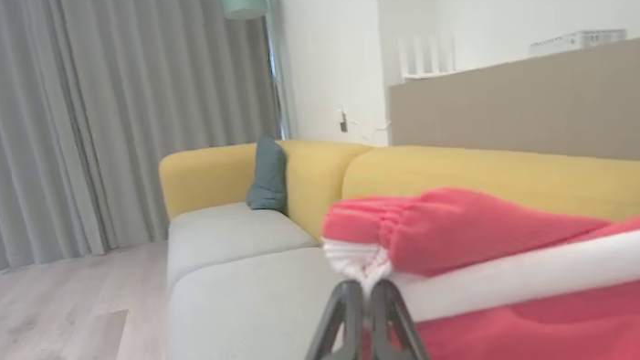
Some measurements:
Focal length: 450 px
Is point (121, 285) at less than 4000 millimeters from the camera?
yes

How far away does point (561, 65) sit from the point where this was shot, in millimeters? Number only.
1002

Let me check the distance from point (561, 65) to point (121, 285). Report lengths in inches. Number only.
95.0

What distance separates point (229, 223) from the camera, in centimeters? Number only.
211.5

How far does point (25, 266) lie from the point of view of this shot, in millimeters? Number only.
3230

